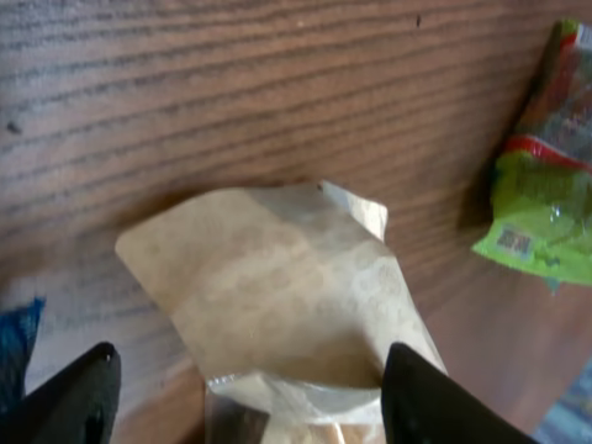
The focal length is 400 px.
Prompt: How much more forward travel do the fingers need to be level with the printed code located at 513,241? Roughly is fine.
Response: 15cm

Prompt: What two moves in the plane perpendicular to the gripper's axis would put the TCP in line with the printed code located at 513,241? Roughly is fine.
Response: 17cm right, 5cm down

